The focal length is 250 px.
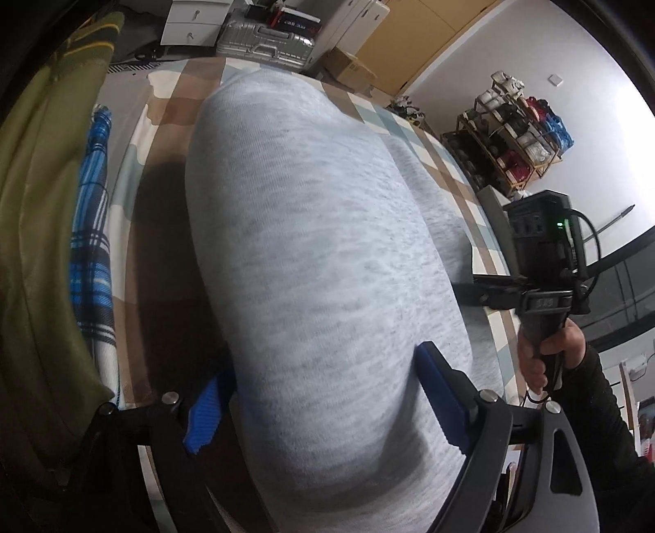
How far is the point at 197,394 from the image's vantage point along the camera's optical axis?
7.5 centimetres

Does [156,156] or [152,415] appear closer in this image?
[152,415]

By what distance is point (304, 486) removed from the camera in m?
0.08

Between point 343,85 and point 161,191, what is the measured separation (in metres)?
1.27

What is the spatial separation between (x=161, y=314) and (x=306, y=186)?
0.354 feet

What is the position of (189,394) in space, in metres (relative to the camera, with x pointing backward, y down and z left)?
(-0.075, 0.041, 0.050)

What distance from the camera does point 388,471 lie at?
87mm

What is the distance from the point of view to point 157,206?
143mm

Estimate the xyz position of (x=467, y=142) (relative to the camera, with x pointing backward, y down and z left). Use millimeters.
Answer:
(-1338, -943, -965)

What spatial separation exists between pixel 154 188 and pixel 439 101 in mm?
2466

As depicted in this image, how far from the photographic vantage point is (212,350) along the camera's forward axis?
13.4 centimetres

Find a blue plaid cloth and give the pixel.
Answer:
(92, 263)

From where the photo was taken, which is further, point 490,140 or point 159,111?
point 490,140

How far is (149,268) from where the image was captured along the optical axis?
0.13m

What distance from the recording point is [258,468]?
86 mm

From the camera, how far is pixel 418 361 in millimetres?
106

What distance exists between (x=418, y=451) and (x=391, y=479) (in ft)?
0.06

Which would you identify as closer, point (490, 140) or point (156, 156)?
point (156, 156)
